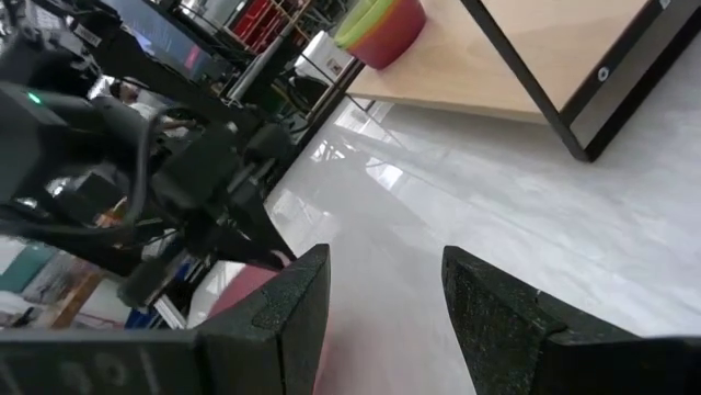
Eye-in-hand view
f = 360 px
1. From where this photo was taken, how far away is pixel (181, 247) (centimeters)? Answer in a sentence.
The distance from the camera to pixel (181, 247) is 25.4 cm.
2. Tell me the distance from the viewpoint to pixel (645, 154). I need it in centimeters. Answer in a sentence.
The camera is separated from pixel (645, 154) by 21.0 cm.
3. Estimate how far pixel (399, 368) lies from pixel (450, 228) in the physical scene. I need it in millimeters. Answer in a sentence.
The real-world distance between pixel (450, 228) and pixel (399, 368) is approximately 117 mm.
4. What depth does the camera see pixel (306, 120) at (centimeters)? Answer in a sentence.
Pixel (306, 120) is at a depth of 77.4 cm.
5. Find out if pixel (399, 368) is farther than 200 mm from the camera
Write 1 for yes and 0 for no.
1
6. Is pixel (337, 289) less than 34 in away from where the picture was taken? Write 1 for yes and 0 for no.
1
